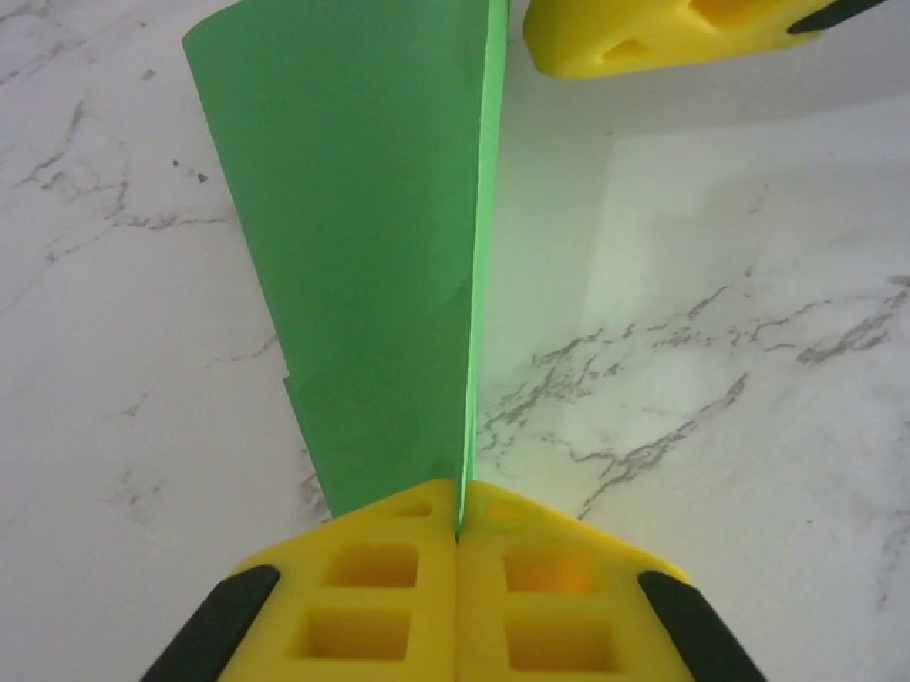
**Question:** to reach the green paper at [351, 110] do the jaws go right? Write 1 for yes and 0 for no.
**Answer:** 0

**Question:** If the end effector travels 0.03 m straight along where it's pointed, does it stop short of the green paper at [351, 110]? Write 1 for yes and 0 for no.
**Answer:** 1

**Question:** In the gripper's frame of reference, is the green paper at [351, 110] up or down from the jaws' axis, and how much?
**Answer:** 0.055 m up

